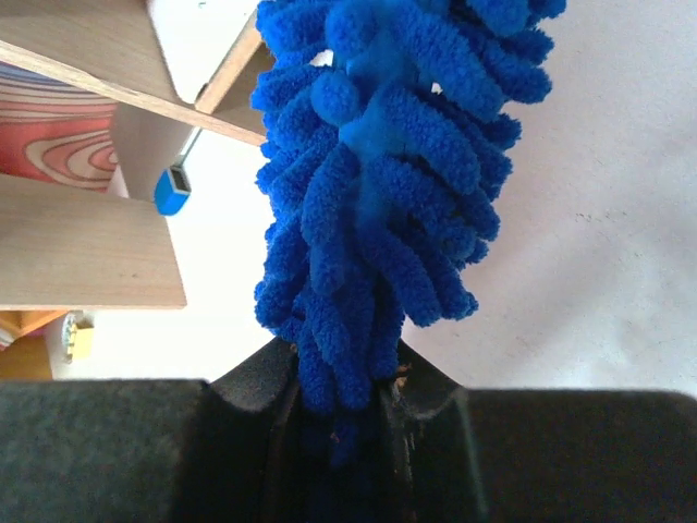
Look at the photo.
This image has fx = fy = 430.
nearer the camera? the spot at pixel (630, 371) or the spot at pixel (378, 503) Answer: the spot at pixel (378, 503)
